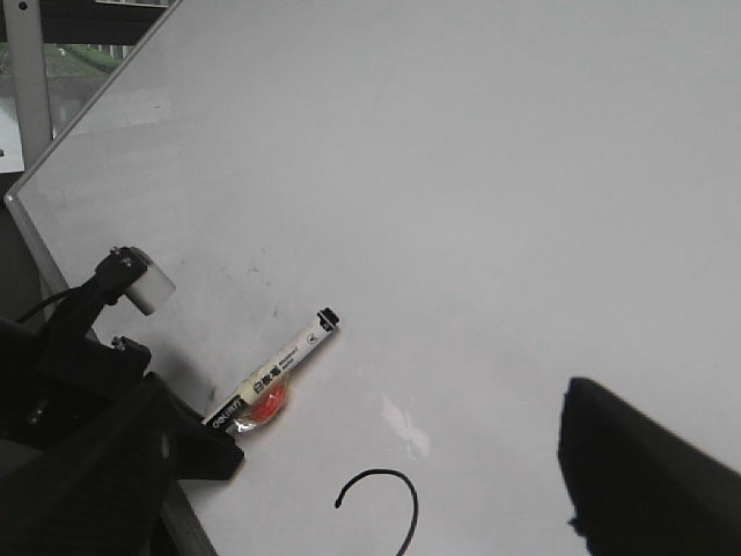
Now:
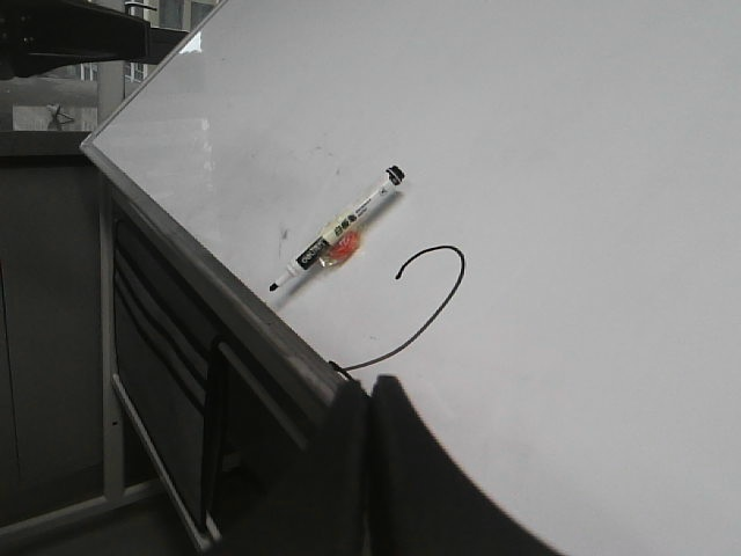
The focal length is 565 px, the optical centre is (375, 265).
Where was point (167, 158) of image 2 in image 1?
[94, 242]
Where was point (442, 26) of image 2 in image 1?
[400, 119]
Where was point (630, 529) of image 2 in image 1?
out of view
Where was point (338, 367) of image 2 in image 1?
out of view
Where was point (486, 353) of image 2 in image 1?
out of view
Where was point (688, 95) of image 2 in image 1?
[702, 307]
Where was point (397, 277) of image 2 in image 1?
[337, 504]
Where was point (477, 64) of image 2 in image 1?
[439, 188]
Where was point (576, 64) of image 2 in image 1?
[558, 219]
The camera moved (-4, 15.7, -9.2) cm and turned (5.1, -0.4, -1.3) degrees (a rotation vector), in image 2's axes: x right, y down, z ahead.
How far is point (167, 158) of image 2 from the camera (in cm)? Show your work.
Same point in image 1: (94, 242)
Lens distortion: small
Corrected for the turn = (94, 242) rotated by (-5.1, 0.4, 1.3) degrees = (99, 286)
Shift in y = 286 - 158 = 128 px
Pixels from centre = 286 - 265 = 21 px
Depth = (focal length · move down - pixels from centre · move ahead) / shift = (565 · 15.7 - 21 · (-9.2)) / 128 = (8870.5 - (-193.2)) / 128 = 9063.7 / 128 = 70.8 cm
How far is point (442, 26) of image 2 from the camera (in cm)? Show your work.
Same point in image 1: (400, 119)
Lens distortion: small
Corrected for the turn = (400, 119) rotated by (-5.1, 0.4, 1.3) degrees = (406, 172)
Shift in y = 172 - 26 = 146 px
Pixels from centre = 172 - 265 = -93 px
Depth = (focal length · move down - pixels from centre · move ahead) / shift = (565 · 15.7 - (-93) · (-9.2)) / 146 = (8870.5 - 855.6) / 146 = 8014.9 / 146 = 54.9 cm
